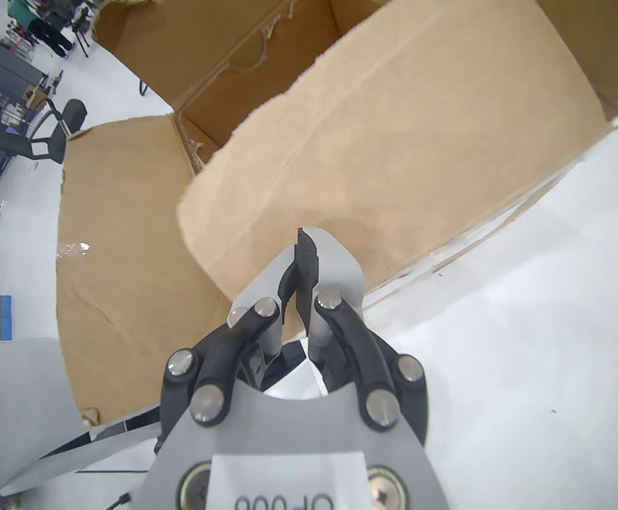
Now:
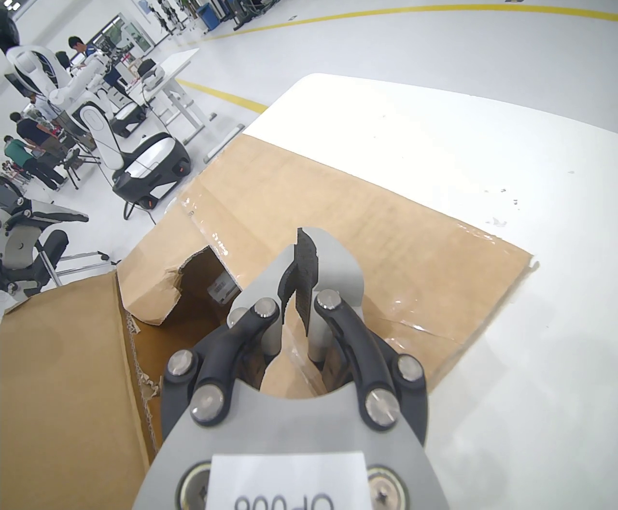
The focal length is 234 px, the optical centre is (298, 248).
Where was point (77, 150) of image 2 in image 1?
[85, 10]
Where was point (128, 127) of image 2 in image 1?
out of view
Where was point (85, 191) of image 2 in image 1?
[95, 60]
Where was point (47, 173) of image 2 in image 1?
[53, 37]
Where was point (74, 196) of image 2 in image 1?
[84, 66]
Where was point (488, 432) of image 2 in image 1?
[495, 300]
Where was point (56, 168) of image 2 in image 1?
[63, 31]
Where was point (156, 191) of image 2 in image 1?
hidden
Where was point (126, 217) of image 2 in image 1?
[142, 93]
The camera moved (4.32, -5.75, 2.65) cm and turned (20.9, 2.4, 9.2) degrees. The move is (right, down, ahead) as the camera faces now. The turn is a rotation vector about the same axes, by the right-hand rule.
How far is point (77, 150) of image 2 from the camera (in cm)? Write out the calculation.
In image 1: (85, 10)
Lens distortion: too large to triangulate
Depth ≈ 356.5 cm
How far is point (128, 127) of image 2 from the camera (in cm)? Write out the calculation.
In image 1: out of view, so can't triangulate
Depth ≈ 386.2 cm
